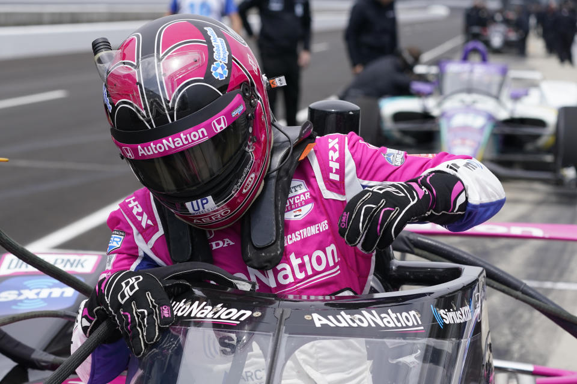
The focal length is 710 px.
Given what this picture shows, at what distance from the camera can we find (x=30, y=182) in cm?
671

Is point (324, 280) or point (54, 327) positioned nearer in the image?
point (324, 280)

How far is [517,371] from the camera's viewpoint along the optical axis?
268cm

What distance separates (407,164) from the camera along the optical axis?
85.7 inches

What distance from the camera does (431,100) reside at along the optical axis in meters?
7.68

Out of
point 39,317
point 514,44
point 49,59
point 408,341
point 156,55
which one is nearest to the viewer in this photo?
point 408,341

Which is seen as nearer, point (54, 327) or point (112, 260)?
point (112, 260)

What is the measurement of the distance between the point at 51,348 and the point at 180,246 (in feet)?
2.64

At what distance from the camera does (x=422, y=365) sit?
1570 millimetres

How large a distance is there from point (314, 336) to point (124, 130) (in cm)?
76

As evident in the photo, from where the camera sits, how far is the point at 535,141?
712 centimetres

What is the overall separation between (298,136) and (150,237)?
1.75 feet

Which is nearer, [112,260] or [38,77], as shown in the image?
[112,260]

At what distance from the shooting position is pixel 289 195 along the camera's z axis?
2.14 meters

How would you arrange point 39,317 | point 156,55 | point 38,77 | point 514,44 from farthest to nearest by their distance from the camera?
point 514,44
point 38,77
point 39,317
point 156,55

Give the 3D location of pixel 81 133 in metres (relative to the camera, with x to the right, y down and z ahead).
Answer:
(-2.59, -0.73, 8.84)

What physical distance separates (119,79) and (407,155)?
0.92 m

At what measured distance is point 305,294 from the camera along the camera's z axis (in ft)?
6.64

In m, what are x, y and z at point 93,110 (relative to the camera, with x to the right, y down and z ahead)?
(-2.85, -1.20, 10.36)

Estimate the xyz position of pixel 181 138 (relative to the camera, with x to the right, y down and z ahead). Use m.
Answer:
(-0.27, -0.14, 1.81)

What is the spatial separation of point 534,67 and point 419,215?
21.9 m

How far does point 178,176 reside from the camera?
6.15 feet

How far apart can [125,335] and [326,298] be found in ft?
1.61
